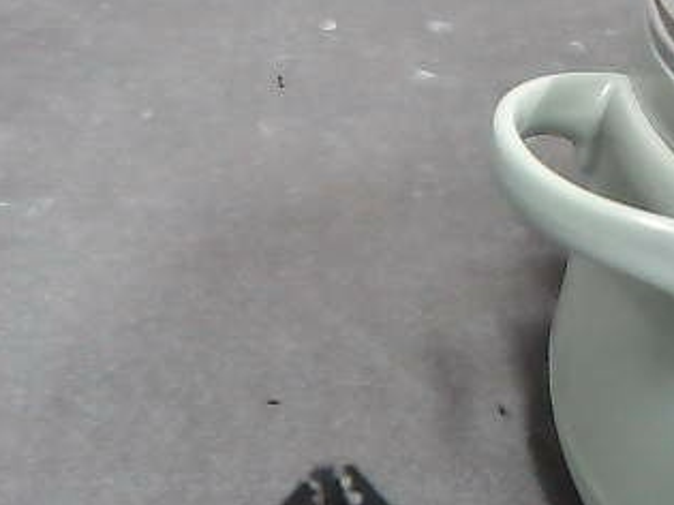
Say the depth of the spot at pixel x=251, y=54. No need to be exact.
54 cm
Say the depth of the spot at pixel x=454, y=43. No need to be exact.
56 cm
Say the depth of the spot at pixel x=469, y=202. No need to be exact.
41 cm
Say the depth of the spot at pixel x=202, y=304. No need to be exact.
35 cm
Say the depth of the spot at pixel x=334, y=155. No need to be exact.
44 cm
